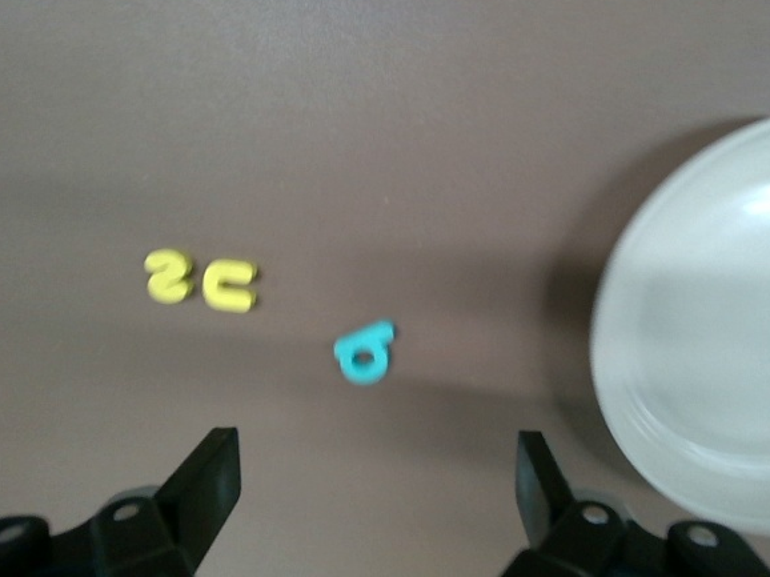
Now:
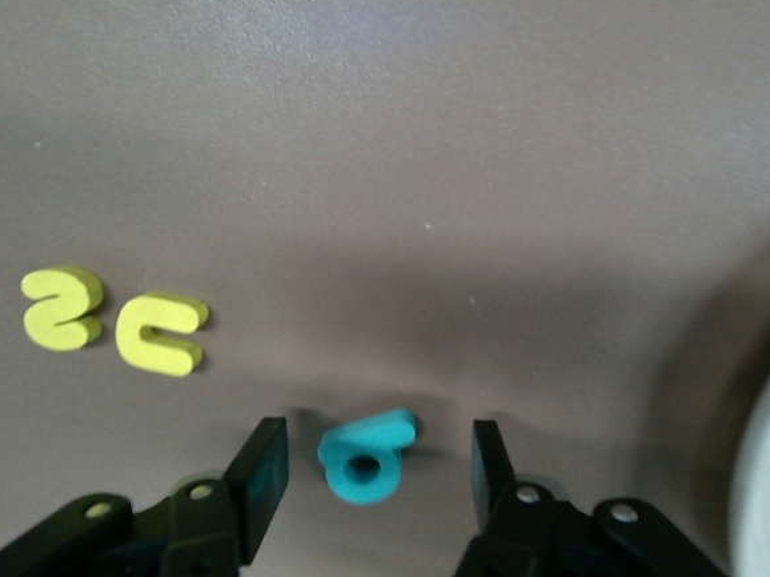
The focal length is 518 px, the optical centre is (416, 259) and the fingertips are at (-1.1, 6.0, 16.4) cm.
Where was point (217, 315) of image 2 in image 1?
[262, 271]
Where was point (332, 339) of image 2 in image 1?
[335, 279]
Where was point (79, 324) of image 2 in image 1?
[180, 285]
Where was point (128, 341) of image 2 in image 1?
[210, 292]
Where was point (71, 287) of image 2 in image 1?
[173, 261]
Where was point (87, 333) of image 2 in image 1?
[185, 290]
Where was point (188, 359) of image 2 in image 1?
[247, 300]
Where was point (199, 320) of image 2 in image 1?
[251, 275]
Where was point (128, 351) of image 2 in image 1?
[210, 298]
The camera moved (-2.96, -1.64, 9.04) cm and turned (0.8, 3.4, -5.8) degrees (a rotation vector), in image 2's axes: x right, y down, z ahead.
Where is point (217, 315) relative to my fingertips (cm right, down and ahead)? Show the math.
Match in image 1: (262, 271)
Lens distortion: small
Corrected for the turn = (262, 271) rotated by (-0.8, -3.4, 5.8) degrees = (227, 261)
Disparity in y = 261 - 315 = -54 px
Pixels from centre = 261 - 259 = 2 px
Depth = (focal length × move down - pixels from centre × move ahead) / disparity = (518 × (-1.64) - 2 × 9.04) / (-54) = (-849.52 - 18.08) / (-54) = -867.6 / (-54) = 16.1 cm
Right of the camera = (x - centre x) × depth / focal length = (217 - 416) × 16.1 / 518 = -6.2 cm
Down from the camera = (y - centre y) × depth / focal length = (315 - 259) × 16.1 / 518 = 1.7 cm
Offset = (right, down, depth) - fingertips = (-6.2, 1.7, 16.1) - (-1.1, 6.0, 16.4) = (-5.1, -4.3, -0.3) cm
Between the fingers? no
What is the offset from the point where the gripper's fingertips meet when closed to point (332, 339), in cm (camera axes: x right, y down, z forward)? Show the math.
Match in image 1: (335, 279)
Lens distortion: small
Corrected for the turn = (335, 279) rotated by (-0.8, -3.4, 5.8) degrees = (301, 277)
Disparity in y = 277 - 339 = -62 px
Pixels from centre = 277 - 259 = 18 px
Depth = (focal length × move down - pixels from centre × move ahead) / disparity = (518 × (-1.64) - 18 × 9.04) / (-62) = (-849.52 - 162.72) / (-62) = -1012.24 / (-62) = 16.3 cm
Right of the camera = (x - centre x) × depth / focal length = (332 - 416) × 16.3 / 518 = -2.6 cm
Down from the camera = (y - centre y) × depth / focal length = (339 - 259) × 16.3 / 518 = 2.5 cm
Offset = (right, down, depth) - fingertips = (-2.6, 2.5, 16.3) - (-1.1, 6.0, 16.4) = (-1.5, -3.5, -0.1) cm
Between the fingers? no
